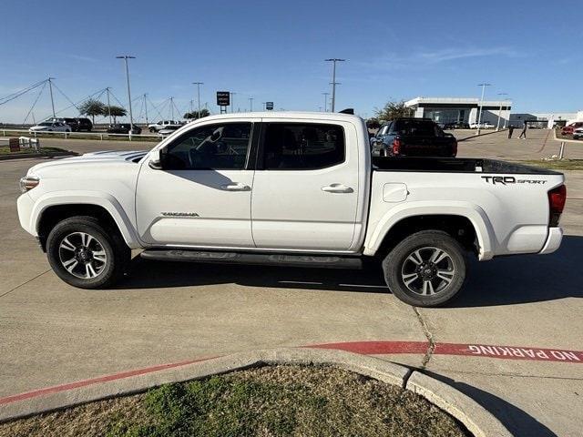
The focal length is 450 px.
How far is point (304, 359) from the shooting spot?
10.5 ft

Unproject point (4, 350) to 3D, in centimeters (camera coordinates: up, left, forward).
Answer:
(-104, 227, 353)

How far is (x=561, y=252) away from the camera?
6.37 meters

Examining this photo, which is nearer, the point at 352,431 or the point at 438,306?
the point at 352,431

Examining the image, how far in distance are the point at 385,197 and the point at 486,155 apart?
92.0ft

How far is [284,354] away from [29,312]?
8.53 ft

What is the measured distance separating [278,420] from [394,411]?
708mm

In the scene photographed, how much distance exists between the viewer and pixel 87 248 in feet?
15.4

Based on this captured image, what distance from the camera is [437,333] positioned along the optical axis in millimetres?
3938

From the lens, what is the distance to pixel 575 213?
904 cm

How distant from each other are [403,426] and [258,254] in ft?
7.65

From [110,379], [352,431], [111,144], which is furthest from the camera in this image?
[111,144]

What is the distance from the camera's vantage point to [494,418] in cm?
261

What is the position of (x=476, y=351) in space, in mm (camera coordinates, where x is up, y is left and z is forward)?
(-1084, -1506, 3625)

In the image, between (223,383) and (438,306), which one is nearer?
(223,383)

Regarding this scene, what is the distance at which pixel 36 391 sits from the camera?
9.74ft

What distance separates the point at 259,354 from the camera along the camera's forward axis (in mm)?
3240

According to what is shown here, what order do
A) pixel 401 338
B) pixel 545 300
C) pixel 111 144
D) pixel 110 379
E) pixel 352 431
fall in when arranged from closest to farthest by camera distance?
1. pixel 352 431
2. pixel 110 379
3. pixel 401 338
4. pixel 545 300
5. pixel 111 144

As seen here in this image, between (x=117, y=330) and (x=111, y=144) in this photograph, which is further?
(x=111, y=144)

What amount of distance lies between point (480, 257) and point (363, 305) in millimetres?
1220

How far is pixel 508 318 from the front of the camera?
4.27 m

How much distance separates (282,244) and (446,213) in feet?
5.21

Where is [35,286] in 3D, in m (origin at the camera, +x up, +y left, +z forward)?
(-0.74, 2.78, 4.86)
